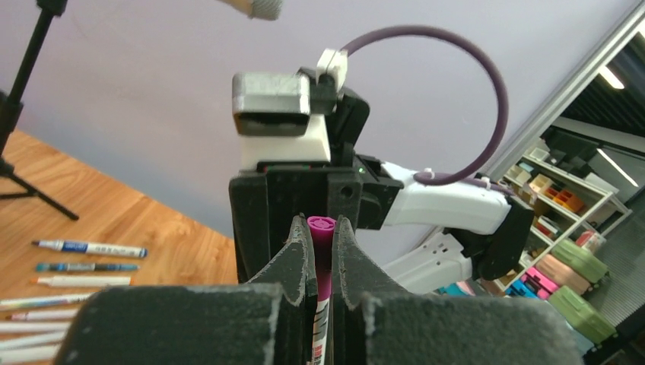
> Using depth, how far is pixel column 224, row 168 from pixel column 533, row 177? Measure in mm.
approx 4876 mm
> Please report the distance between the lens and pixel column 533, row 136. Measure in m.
Somewhere near 0.719 m.
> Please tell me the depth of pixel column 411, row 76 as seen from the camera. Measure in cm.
I'd say 65.3 cm.
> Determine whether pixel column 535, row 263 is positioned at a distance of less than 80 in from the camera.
no
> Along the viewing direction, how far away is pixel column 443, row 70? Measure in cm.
Roughly 65.4 cm.
